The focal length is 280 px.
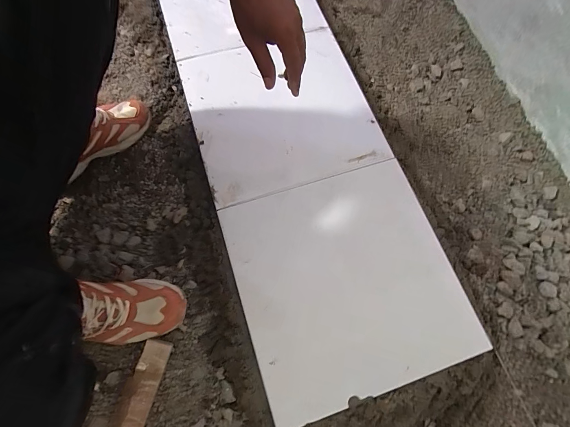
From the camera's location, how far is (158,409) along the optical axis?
1.670 feet

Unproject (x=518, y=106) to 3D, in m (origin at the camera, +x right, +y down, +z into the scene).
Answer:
(0.602, -0.276, 0.726)

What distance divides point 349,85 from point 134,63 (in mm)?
564

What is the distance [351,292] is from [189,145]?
1.579 ft

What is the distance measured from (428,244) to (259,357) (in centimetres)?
37.9

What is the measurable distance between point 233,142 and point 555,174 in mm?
775

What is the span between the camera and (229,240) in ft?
1.818

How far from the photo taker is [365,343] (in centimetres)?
51.0

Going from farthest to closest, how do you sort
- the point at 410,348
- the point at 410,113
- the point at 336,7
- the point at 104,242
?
the point at 336,7, the point at 410,113, the point at 104,242, the point at 410,348

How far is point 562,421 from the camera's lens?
521 millimetres

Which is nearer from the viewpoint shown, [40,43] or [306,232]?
[40,43]

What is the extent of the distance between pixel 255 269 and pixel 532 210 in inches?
26.03

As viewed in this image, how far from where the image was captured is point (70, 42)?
0.318m

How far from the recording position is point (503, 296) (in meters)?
0.597

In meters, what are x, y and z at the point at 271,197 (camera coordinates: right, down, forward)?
(-0.028, -0.034, 0.590)

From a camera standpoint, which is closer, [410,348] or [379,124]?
[410,348]

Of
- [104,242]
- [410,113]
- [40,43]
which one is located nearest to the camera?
[40,43]

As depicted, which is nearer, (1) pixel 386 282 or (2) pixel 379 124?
(1) pixel 386 282

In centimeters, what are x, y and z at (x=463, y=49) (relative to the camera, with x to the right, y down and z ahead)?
(50.7, -46.7, 80.1)

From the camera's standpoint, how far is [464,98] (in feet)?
2.477

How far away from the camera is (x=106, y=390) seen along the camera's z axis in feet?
1.666

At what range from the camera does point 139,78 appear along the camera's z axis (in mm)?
736

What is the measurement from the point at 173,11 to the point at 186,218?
1.909 ft
